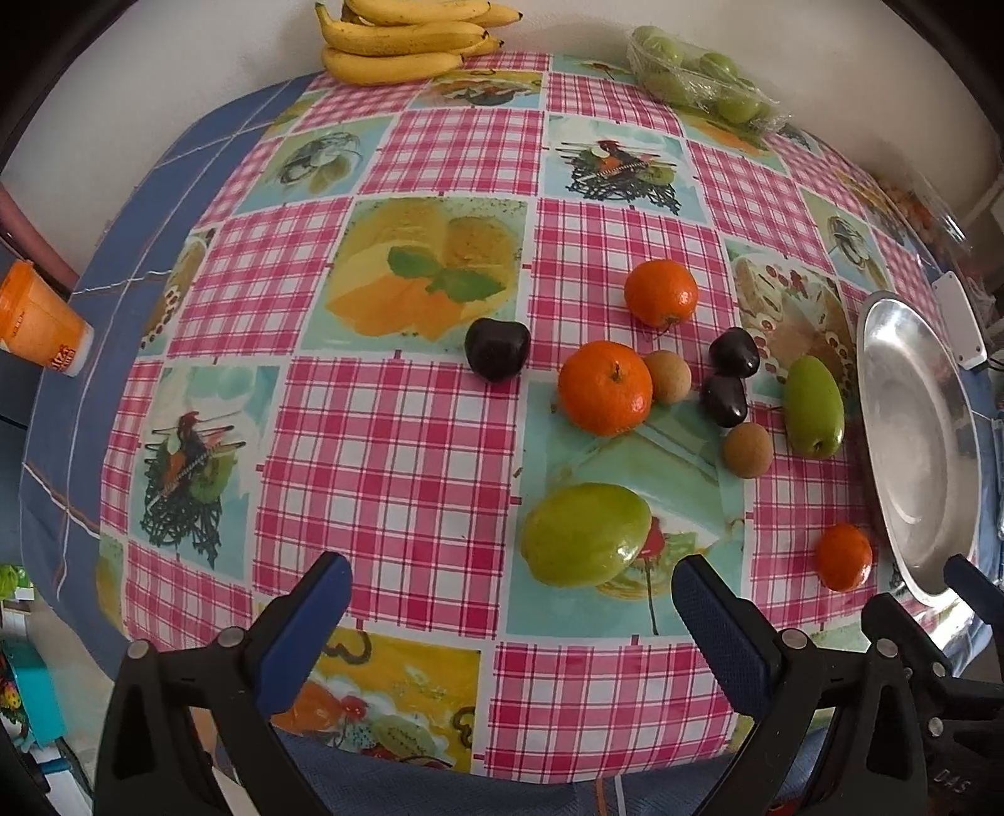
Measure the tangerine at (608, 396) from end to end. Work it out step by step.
Physical size ≈ 3.8 cm
Opposite edges: (590, 342), (620, 432)
Size in pixels = √((620 - 590)² + (432 - 342)²) = 95 px
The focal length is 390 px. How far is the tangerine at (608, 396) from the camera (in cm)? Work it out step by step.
Depth = focal length × physical size / size in pixels = 390 × 3.8 / 95 = 15.6 cm
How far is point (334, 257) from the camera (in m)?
0.195
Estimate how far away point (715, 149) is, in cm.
22.9
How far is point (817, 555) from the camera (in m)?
0.149
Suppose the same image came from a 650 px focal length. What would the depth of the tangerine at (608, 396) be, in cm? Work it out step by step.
Depth = focal length × physical size / size in pixels = 650 × 3.8 / 95 = 26.0 cm
